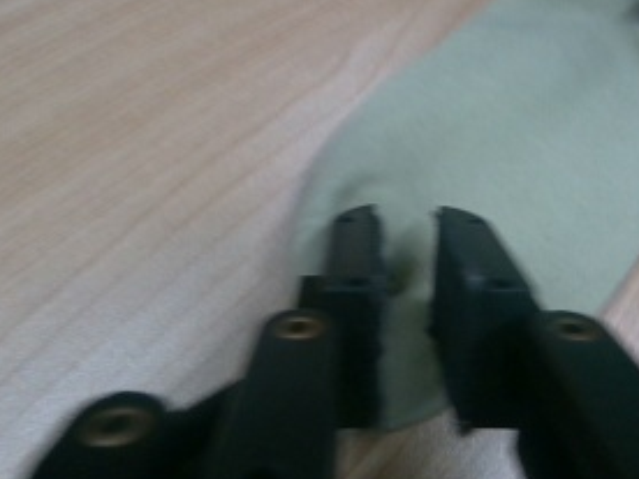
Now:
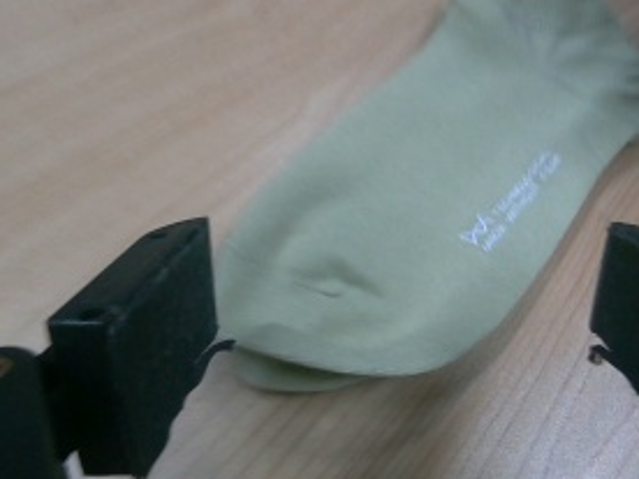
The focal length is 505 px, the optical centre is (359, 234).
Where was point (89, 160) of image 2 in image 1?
[90, 118]
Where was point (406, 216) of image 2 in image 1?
[474, 195]
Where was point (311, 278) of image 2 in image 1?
moved
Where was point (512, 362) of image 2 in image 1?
hidden
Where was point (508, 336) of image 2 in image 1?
hidden
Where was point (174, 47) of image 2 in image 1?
out of view
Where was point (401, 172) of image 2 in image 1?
[467, 140]
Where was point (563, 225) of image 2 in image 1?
out of view
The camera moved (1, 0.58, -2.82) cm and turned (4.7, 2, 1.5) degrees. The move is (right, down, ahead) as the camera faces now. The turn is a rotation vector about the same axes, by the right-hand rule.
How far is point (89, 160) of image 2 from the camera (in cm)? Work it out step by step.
Match in image 1: (90, 118)
Lens distortion: small
With the camera's turn undone = (90, 118) rotated by (-4.7, -2, -1.5) degrees = (69, 166)
Disparity in x = 69 - 89 = -20 px
Pixels from centre = 69 - 359 = -290 px
Depth = (focal length * move right - pixels from centre * move ahead) / disparity = (505 * 1 - (-290) * (-2.82)) / (-20) = (505 - 817.8) / (-20) = -312.8 / (-20) = 15.6 cm
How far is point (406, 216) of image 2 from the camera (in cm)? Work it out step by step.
Match in image 1: (474, 195)
Lens distortion: small
With the camera's turn undone = (474, 195) rotated by (-4.7, -2, -1.5) degrees = (455, 234)
Disparity in x = 455 - 406 = 49 px
Pixels from centre = 455 - 359 = 96 px
Depth = (focal length * move right - pixels from centre * move ahead) / disparity = (505 * 1 - 96 * (-2.82)) / 49 = (505 - (-270.72)) / 49 = 775.72 / 49 = 15.8 cm
